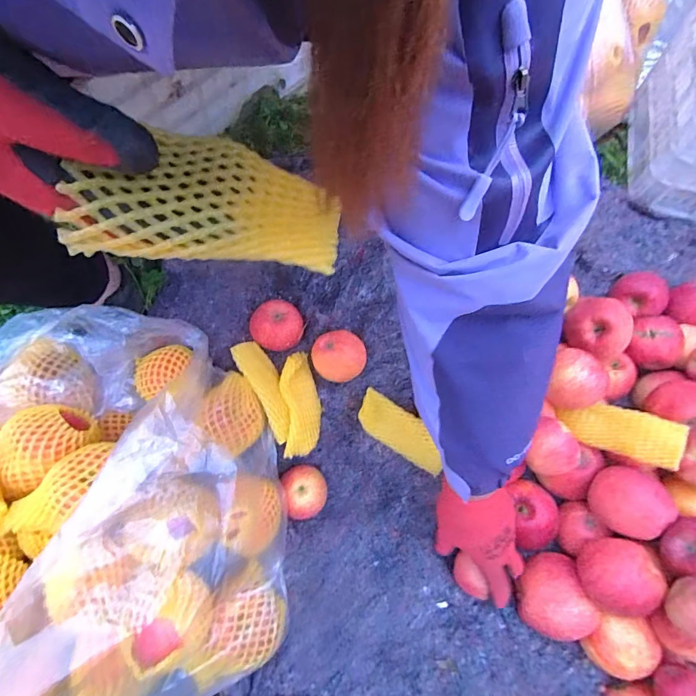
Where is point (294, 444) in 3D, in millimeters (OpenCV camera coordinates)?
(-74, 133, 551)

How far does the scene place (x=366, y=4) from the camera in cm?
12.2

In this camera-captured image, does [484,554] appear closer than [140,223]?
No

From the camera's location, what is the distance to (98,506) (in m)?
0.366

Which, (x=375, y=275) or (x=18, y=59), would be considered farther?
(x=375, y=275)

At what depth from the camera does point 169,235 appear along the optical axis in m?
0.210

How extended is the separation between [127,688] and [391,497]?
372mm

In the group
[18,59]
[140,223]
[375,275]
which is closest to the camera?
[18,59]

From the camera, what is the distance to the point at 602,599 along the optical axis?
0.449 meters

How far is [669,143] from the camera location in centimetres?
71.8

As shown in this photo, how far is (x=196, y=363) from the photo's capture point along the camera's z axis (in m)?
0.547

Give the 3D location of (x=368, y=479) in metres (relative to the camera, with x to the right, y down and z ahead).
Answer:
(0.031, 0.201, 0.608)

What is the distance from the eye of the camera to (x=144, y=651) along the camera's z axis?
39.1 cm

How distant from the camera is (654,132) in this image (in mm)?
782

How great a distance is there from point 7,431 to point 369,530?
0.467 meters

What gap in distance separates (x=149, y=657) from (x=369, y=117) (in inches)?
19.68

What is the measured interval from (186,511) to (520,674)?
1.531 feet

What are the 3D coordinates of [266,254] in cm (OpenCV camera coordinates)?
(-4.8, -5.5, 23.4)

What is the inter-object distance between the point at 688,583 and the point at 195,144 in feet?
2.002

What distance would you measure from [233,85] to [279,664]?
34.66 inches

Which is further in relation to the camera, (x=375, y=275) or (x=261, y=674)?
(x=375, y=275)

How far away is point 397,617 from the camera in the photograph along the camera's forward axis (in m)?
0.512

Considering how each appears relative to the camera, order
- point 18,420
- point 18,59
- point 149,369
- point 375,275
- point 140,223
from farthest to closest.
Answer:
point 375,275, point 149,369, point 18,420, point 140,223, point 18,59
